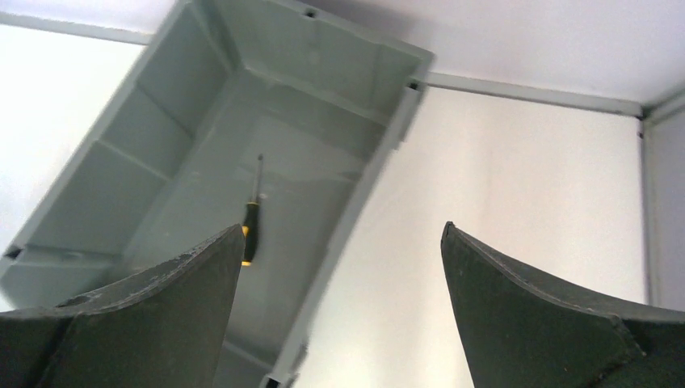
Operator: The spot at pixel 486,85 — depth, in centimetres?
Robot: 54.5 cm, roughly.
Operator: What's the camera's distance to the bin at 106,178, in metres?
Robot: Looks like 0.382 m.
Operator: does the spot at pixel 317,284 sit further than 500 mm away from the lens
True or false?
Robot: False
